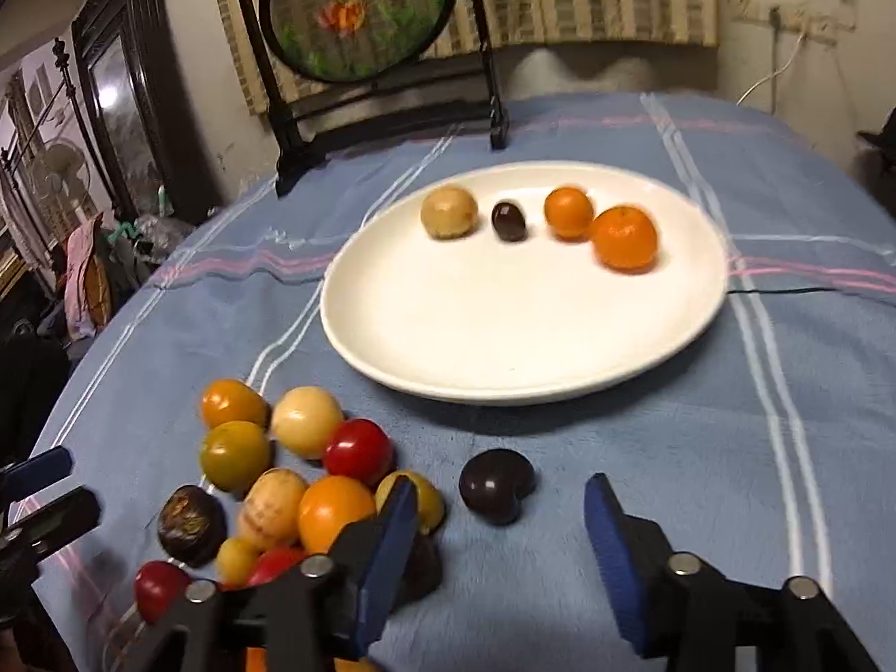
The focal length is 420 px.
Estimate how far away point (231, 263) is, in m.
0.38
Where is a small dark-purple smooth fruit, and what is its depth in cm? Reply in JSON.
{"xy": [496, 484], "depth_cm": 15.9}
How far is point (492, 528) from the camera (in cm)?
16.5
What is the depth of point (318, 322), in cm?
28.6
